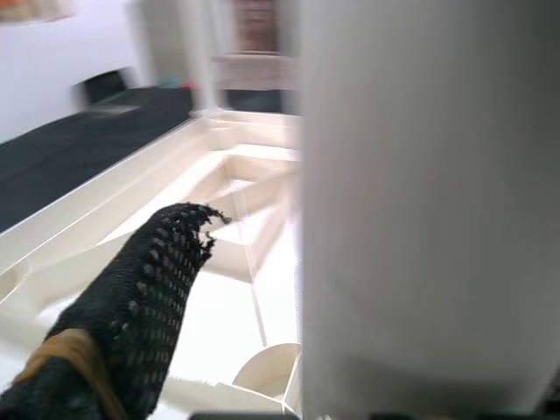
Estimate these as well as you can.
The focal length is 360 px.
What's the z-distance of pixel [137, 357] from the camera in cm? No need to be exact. Depth: 7cm.
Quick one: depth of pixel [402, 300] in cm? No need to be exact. Around 6cm.
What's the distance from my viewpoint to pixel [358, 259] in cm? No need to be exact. Roughly 6cm from the viewpoint.
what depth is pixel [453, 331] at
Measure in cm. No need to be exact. Its depth is about 7cm.
